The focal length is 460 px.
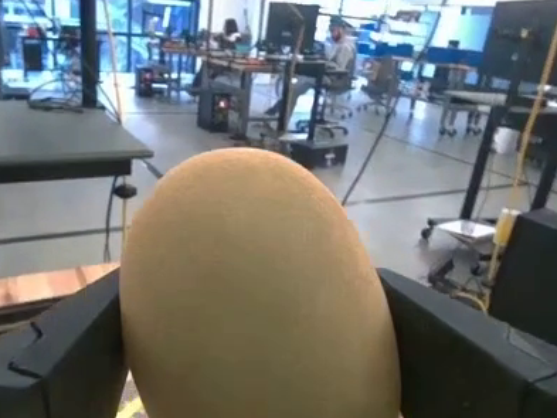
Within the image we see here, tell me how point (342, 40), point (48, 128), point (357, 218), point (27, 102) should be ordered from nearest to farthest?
point (48, 128) → point (27, 102) → point (357, 218) → point (342, 40)

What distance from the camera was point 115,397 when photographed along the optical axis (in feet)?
0.283

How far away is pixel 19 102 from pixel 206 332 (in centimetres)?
141.7

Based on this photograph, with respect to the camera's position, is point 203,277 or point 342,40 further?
point 342,40

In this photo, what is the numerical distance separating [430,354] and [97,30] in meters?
1.381

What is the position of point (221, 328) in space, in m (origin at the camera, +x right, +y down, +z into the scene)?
(-0.010, 0.021, 0.079)

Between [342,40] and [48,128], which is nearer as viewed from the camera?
[48,128]

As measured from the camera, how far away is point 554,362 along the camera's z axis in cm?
6.9

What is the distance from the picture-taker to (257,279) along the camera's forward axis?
81mm

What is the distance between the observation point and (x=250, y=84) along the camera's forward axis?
5.061 m

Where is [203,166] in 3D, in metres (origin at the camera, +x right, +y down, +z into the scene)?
(-0.015, -0.009, 0.091)

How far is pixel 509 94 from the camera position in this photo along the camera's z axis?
253.0cm

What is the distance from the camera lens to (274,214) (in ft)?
0.281

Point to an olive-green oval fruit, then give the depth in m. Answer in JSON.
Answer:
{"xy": [258, 288], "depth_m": 0.081}

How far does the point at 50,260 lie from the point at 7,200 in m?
0.948

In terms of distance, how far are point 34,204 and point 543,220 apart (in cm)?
295.3

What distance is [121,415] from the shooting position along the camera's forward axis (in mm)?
226

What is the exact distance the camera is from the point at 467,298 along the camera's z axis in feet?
8.224
